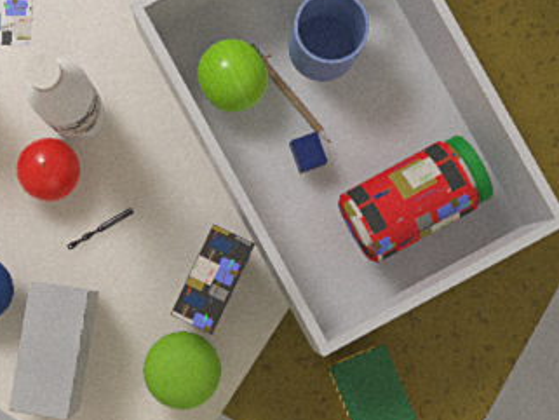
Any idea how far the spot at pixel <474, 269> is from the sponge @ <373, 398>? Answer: about 0.176 meters
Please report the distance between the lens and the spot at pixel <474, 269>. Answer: about 1.098 meters
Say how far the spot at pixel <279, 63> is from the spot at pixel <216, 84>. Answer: about 0.099 meters
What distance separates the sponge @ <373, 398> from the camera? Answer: about 1.174 meters
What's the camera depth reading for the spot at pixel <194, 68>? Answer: about 1.217 meters
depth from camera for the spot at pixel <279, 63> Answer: about 1.221 meters
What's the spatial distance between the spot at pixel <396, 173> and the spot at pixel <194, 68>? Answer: about 0.240 meters
